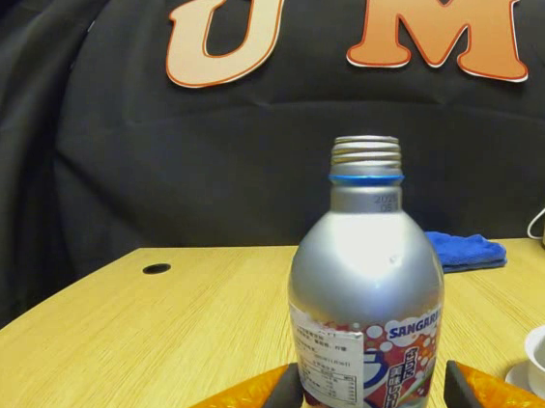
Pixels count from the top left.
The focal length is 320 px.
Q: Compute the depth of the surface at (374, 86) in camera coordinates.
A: 464 millimetres.
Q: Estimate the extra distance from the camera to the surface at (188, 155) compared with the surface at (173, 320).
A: 262 millimetres.
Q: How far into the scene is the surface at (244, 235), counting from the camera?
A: 580 millimetres.
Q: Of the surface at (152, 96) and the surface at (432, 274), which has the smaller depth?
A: The surface at (432, 274).
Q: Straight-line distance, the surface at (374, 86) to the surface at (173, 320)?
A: 481 millimetres.
